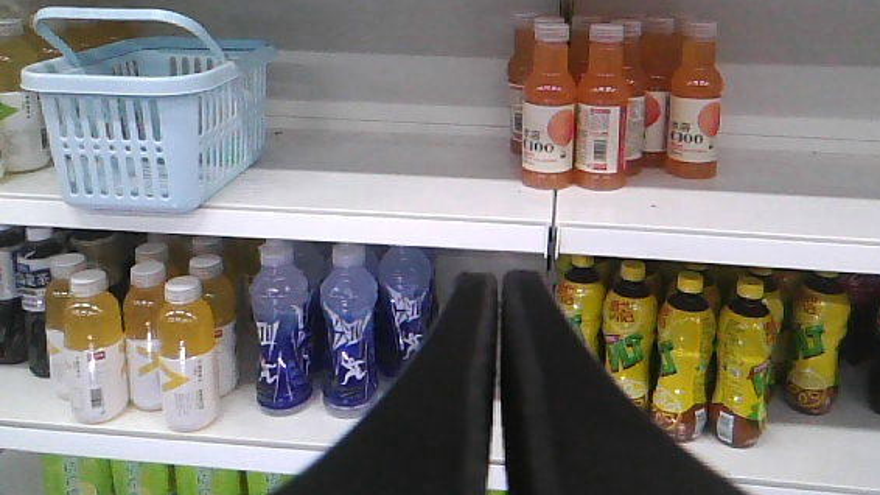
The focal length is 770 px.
The basket near column 153, row 120 stays put; if you carried the red-labelled bottle there, would you move it right or left across the image? Return JSON. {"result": "left"}
Which direction, right or left, gets the yellow label over to the basket near column 153, row 120? Return JSON. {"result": "left"}
Is the 90 millimetres finger gap too small to fit the red-labelled bottle? Return JSON. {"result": false}
To bring the red-labelled bottle over to the yellow label, does the robot need to move it down or up in the image? Return JSON. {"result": "down"}
Image-space vertical direction needed to move the yellow label onto the basket near column 153, row 120: up or down? Return JSON. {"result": "up"}
